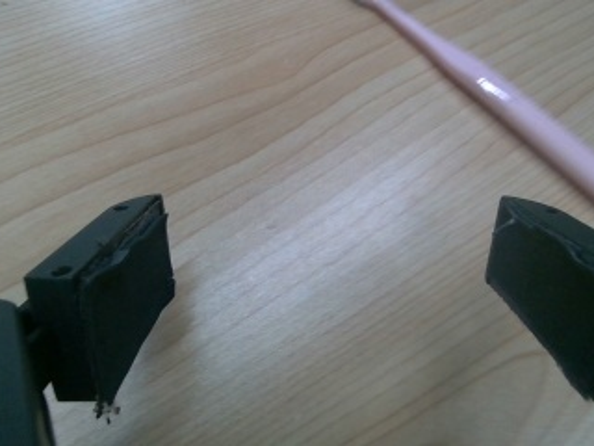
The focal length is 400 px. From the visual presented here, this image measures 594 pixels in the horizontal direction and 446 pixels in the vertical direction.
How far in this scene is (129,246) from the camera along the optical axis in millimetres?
78

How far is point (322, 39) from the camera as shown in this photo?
15.9cm

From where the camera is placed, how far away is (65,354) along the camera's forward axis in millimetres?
68

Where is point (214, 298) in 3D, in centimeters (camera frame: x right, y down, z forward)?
(-2.3, 2.1, 11.3)

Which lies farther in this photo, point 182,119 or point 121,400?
point 182,119

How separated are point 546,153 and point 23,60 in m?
0.190

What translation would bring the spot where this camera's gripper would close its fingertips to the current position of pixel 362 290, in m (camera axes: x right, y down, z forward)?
(0.012, 0.024, 0.009)

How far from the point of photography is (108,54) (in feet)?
0.487

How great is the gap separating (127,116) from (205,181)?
38 mm

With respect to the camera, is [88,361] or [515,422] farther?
[515,422]

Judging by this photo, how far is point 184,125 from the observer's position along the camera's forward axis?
5.39 inches

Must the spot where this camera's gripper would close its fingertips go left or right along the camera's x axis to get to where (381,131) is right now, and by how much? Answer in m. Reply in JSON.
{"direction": "right", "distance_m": 0.023}

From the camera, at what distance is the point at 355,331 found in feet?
0.365

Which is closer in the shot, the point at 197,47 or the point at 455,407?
the point at 455,407

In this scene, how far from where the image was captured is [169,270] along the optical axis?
0.109 m

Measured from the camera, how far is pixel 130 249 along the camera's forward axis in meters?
0.078

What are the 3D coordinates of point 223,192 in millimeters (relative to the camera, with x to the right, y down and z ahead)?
(-23, -10, 127)

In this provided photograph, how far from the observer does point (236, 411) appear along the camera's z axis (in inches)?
3.98

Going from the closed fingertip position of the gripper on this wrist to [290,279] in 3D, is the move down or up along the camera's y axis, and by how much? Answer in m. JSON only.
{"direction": "down", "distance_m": 0.021}

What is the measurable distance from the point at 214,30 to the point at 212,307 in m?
0.108

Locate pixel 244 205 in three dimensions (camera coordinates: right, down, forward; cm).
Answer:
(-1.6, -0.5, 12.6)

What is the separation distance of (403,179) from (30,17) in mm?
152

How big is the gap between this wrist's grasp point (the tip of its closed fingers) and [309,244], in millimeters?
18

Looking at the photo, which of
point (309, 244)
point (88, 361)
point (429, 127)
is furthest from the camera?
point (429, 127)

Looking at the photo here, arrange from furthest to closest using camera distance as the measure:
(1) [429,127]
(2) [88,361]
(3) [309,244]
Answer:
(1) [429,127]
(3) [309,244]
(2) [88,361]
